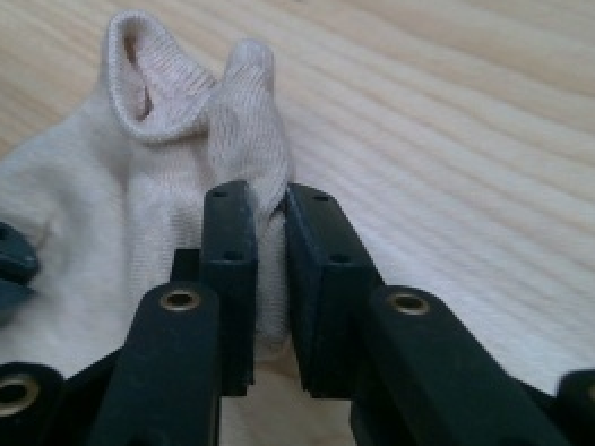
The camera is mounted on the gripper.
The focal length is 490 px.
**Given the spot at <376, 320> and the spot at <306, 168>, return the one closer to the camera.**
The spot at <376, 320>

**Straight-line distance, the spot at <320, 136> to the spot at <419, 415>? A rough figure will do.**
~9 cm

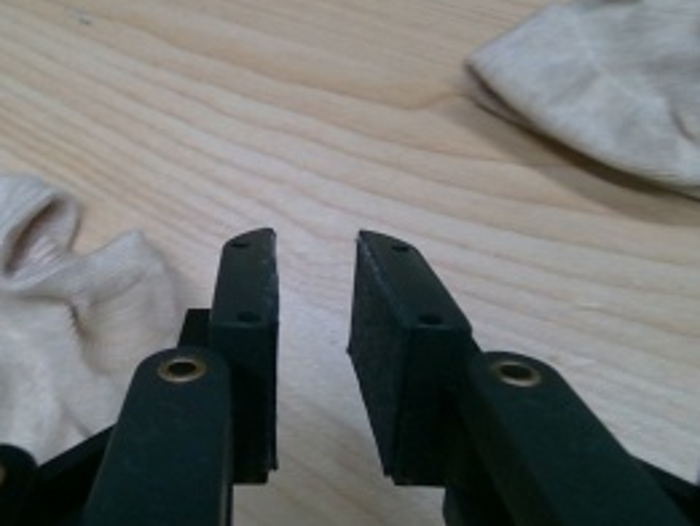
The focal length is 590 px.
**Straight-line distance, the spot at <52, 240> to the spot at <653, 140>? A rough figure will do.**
~16 cm

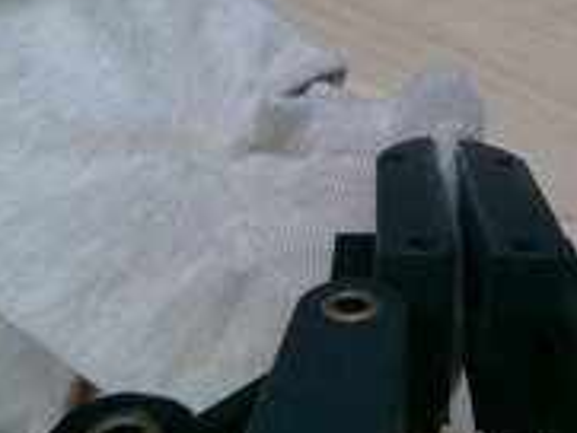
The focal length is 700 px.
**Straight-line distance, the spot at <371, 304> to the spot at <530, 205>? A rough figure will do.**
~3 cm

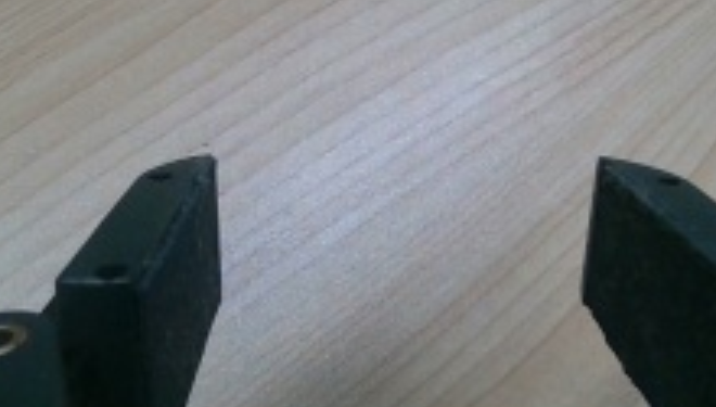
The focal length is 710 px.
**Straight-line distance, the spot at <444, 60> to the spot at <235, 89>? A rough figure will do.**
~5 cm

